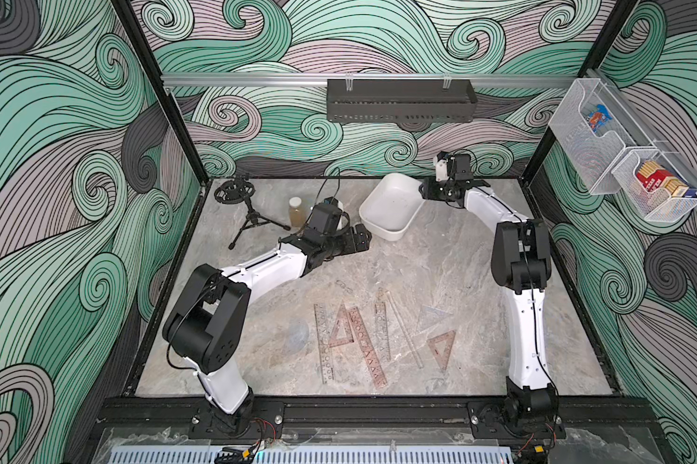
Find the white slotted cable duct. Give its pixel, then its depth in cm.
(483, 457), 71.2 cm
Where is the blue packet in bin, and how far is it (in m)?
(601, 114), 0.851 m
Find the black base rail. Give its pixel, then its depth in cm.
(116, 412), 76.3 cm
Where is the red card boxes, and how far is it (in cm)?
(652, 175), 67.8 cm
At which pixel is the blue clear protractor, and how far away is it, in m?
(298, 332), 0.883 m
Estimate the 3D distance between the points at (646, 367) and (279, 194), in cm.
109.5
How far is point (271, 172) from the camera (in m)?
1.262
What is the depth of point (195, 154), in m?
1.183
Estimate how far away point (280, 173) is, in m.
1.252
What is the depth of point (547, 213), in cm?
116.9
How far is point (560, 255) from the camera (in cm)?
108.3
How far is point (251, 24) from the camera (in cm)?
87.9
